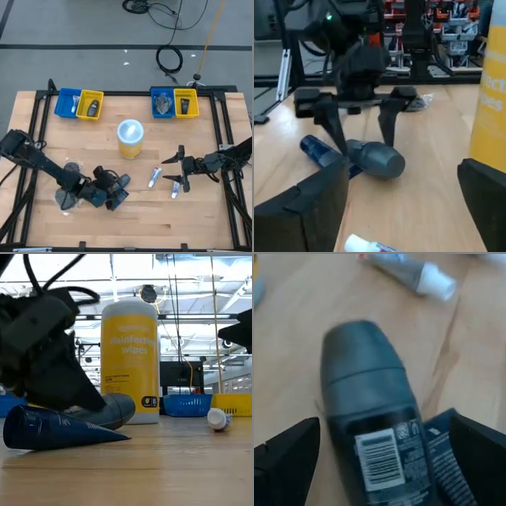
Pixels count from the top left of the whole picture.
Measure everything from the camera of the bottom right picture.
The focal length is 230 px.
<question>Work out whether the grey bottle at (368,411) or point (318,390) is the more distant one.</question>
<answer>I think point (318,390).</answer>
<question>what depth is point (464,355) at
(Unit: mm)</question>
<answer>Looks like 162 mm.</answer>
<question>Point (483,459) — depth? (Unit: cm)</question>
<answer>Depth: 8.3 cm.</answer>
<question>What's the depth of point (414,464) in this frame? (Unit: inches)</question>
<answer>Approximately 3.4 in.</answer>
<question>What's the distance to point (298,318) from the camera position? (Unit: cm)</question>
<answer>Point (298,318) sits about 16.2 cm away.</answer>
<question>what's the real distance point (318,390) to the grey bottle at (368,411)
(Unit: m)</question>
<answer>Approximately 0.055 m.</answer>
